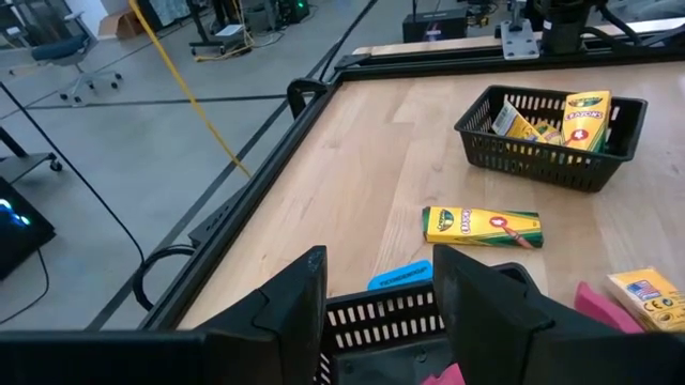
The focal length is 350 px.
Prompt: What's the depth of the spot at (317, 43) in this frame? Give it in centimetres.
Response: ~409.7 centimetres

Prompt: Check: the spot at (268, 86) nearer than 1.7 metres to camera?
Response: no

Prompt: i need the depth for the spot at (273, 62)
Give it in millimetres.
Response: ~3835 millimetres

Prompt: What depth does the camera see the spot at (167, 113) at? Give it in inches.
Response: ~128.1 inches

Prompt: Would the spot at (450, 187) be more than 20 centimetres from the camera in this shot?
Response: yes

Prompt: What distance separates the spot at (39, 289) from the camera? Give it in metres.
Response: ~1.732 metres

